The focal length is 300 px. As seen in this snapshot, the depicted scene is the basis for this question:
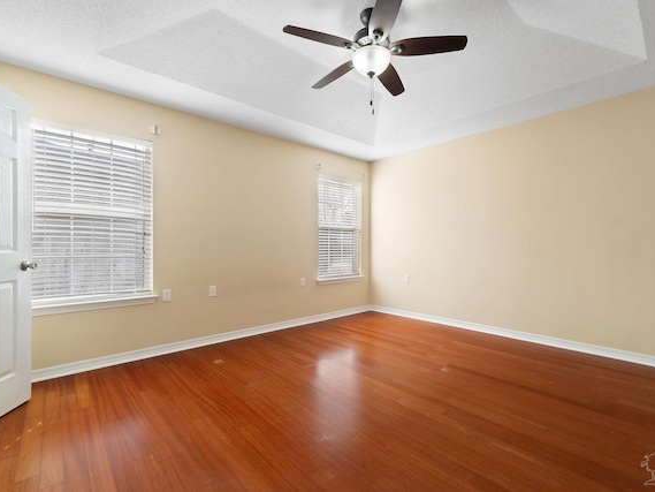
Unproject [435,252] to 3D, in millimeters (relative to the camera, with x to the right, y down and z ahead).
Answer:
(1608, 103, 4392)

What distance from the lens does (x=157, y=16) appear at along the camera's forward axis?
7.26ft

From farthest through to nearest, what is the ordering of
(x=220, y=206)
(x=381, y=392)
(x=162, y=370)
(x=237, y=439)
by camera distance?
(x=220, y=206) > (x=162, y=370) > (x=381, y=392) > (x=237, y=439)

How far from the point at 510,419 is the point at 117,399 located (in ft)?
9.07

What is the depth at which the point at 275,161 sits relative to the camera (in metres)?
4.10

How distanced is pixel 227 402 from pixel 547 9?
12.1 feet

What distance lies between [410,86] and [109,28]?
2.58 m

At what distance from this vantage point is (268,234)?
404cm

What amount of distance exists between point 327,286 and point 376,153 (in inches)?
88.8

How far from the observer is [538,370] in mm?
2676

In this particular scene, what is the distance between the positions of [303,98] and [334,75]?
99 cm

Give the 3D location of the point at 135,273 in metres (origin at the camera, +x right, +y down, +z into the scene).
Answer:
(-1.94, 0.28, 3.12)

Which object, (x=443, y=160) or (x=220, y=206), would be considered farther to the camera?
(x=443, y=160)

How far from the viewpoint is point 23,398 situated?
7.37 feet

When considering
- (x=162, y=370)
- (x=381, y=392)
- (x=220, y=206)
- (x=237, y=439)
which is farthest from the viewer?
(x=220, y=206)

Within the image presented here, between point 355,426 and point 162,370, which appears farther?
point 162,370

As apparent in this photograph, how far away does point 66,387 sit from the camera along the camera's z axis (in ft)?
8.14

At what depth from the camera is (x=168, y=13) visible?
220 cm

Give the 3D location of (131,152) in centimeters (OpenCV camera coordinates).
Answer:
(-195, -93, 308)

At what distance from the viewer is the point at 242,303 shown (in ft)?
12.5

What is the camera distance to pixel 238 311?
3.76 m

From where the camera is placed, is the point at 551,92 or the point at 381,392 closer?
the point at 381,392

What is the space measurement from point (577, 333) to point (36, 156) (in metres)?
5.47
